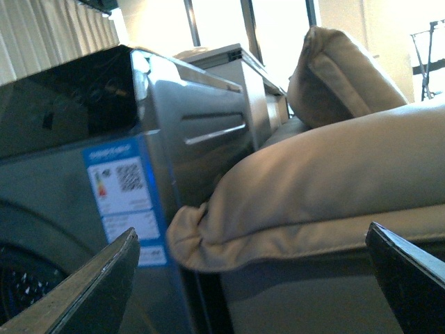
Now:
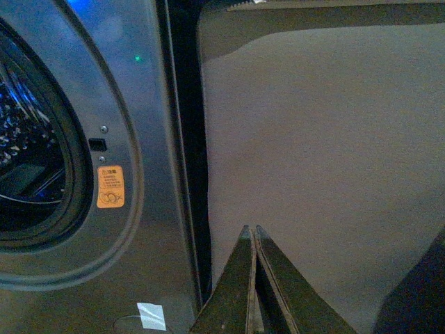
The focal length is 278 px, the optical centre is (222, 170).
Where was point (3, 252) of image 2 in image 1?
out of view
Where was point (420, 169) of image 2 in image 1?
out of view
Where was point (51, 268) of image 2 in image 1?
out of view
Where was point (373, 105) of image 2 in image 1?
out of view
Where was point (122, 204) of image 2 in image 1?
out of view
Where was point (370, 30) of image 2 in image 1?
[368, 279]
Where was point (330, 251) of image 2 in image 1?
out of view
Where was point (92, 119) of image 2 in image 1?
out of view
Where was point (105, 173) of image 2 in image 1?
out of view
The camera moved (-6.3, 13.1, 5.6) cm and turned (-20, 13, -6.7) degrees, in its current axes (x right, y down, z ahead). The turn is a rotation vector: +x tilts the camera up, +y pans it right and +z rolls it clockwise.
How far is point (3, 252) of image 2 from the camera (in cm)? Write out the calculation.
Same point in image 1: out of view, so can't triangulate
Estimated depth: about 41.1 cm
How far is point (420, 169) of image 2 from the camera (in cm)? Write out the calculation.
Same point in image 1: out of view, so can't triangulate
Estimated depth: about 28.6 cm
